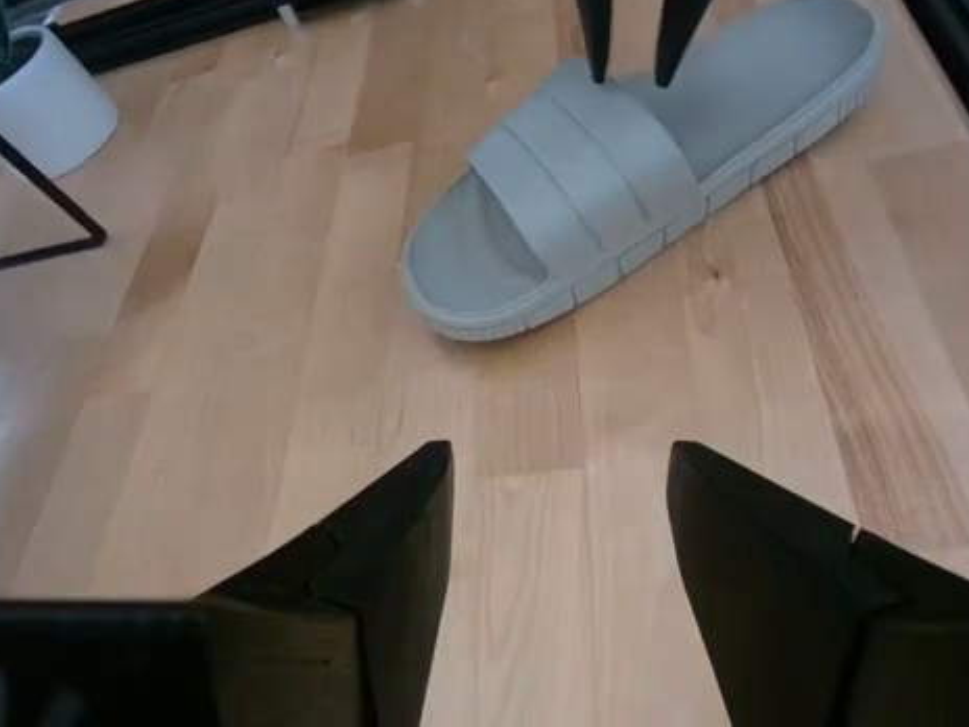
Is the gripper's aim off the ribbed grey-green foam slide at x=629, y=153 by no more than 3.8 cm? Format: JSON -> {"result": false}
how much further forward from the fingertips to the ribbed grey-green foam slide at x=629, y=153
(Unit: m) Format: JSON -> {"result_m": 0.198}
